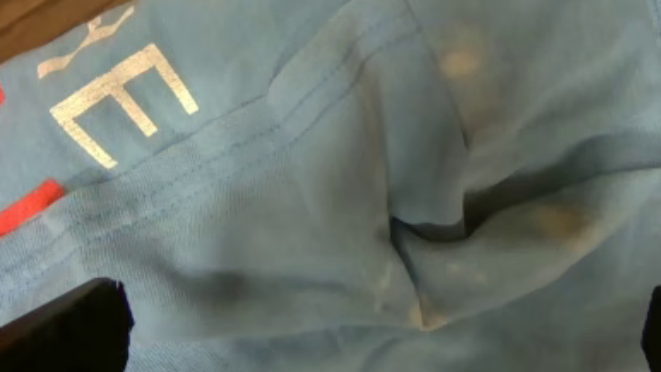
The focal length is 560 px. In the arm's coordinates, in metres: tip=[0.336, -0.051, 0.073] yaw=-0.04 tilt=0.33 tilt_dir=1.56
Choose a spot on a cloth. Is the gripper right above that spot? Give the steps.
Cloth: at (389, 150)
Spot straight below the gripper: (389, 208)
Gap right in the image ≈ -0.001 m
Gap up in the image ≈ 0.016 m
Image right, in the arm's axes = (cos(yaw), sin(yaw)) = (cos(-0.04), sin(-0.04)) = (0.999, -0.040)
Image up, in the arm's axes = (-sin(yaw), cos(yaw)) = (0.040, 0.999)
Move = gap right × image right + gap up × image up = -0.001 × (0.999, -0.040) + 0.016 × (0.040, 0.999) = (0.000, 0.016) m
New position = tip + move = (0.336, -0.051) + (0.000, 0.016) = (0.336, -0.035) m
Distance to move = √(0.000² + 0.016²) = 0.016 m
Lined up (within 0.02 m)? 0.016 < 0.02, so yes
